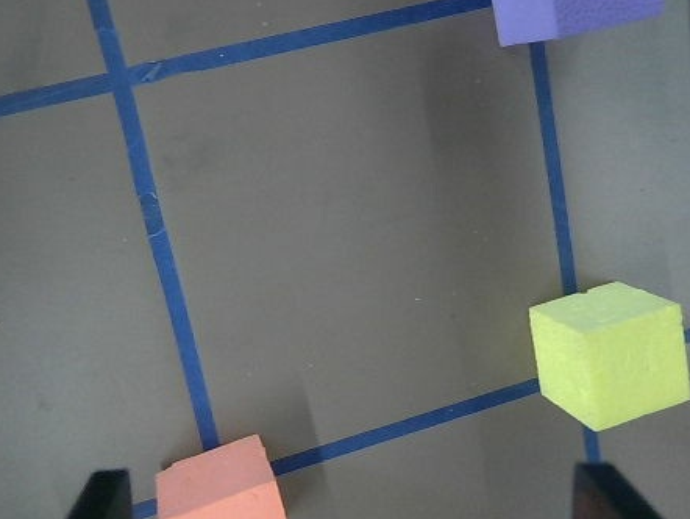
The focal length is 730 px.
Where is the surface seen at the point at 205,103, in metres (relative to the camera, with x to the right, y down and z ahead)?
(-0.074, -0.083, 0.380)

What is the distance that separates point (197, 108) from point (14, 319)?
148mm

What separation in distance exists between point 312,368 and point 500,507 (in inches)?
6.30

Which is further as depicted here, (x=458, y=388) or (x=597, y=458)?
(x=597, y=458)

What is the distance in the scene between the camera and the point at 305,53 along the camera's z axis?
389 millimetres

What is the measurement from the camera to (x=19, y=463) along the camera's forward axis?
39.2cm

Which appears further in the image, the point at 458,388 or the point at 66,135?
the point at 458,388

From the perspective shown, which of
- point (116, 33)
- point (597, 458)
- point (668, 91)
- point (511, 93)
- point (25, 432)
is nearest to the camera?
point (116, 33)

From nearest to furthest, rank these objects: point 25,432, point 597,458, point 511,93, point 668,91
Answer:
point 25,432
point 511,93
point 668,91
point 597,458

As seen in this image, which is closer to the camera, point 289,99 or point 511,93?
point 289,99

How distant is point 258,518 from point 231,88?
0.222 m

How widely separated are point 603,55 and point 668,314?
0.508 ft

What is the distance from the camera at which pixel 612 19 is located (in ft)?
1.189

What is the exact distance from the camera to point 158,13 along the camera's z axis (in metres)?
0.364

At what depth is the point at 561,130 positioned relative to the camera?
439mm

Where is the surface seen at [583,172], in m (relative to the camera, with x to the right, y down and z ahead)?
(0.144, -0.053, 0.449)

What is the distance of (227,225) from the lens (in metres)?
0.396

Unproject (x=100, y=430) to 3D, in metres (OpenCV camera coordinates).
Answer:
(-0.136, 0.095, 0.401)

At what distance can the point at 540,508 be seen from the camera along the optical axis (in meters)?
0.490

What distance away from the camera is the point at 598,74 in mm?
438

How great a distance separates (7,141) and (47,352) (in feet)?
0.374

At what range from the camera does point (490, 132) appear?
0.427m

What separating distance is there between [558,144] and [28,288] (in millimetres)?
312
